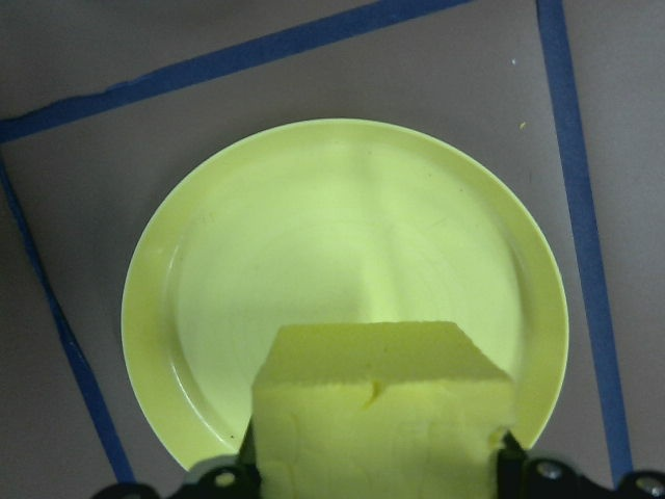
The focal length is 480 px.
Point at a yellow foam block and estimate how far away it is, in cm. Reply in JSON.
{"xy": [384, 404], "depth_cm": 12.0}
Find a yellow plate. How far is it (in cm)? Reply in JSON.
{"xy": [343, 251], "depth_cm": 22.3}
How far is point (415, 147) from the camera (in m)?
0.21
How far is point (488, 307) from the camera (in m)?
0.23
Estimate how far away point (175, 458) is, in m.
0.26
